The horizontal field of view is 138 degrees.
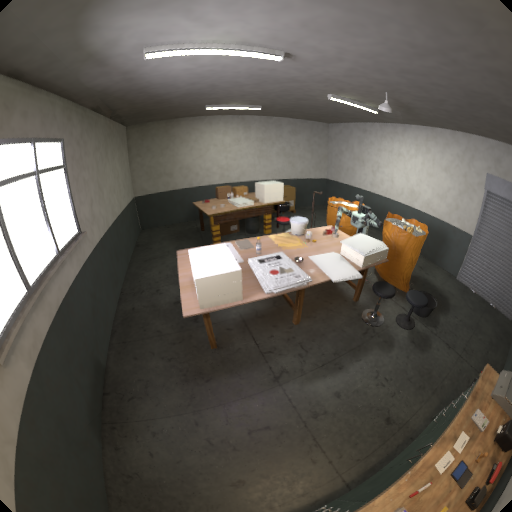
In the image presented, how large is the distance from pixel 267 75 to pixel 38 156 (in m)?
2.660

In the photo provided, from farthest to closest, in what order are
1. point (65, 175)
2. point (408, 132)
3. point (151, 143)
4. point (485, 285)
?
point (151, 143), point (408, 132), point (485, 285), point (65, 175)

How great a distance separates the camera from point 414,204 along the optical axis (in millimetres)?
3999

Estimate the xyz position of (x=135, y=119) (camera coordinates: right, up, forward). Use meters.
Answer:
(-2.743, 3.107, 3.611)

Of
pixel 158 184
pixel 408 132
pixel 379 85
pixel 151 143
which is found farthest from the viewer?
pixel 158 184

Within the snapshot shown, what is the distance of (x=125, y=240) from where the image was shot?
3.895 m

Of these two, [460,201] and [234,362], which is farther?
[460,201]

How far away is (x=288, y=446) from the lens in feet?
4.127

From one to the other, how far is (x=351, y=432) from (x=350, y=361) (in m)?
0.832

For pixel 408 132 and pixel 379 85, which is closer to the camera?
pixel 379 85

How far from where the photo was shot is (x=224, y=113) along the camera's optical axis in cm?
467.6

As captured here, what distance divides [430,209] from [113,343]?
6327 millimetres

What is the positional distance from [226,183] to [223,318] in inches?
172.41

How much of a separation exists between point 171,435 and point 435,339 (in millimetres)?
3287

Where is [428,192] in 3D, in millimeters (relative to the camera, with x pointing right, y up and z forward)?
(3881, 1429, 3545)

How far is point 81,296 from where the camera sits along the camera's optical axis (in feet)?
5.752

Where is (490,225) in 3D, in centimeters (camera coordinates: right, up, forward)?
(443.0, 57.6, 222.3)

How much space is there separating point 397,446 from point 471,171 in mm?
4659

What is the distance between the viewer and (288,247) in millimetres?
2762

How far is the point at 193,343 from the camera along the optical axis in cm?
228.8

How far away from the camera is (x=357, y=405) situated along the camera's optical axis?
152.2 cm

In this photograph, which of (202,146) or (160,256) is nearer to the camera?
(160,256)

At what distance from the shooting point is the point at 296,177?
259.55 inches
